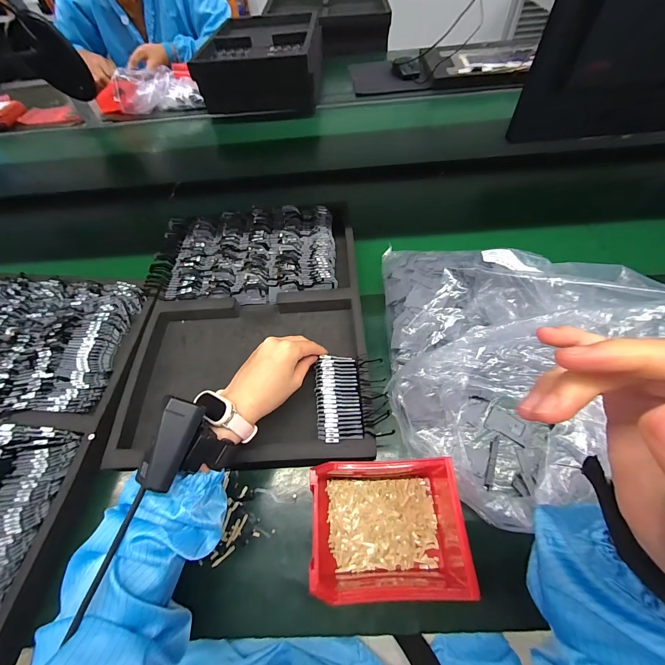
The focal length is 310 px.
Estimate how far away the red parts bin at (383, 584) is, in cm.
29.7
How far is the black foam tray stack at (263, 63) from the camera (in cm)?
86.1
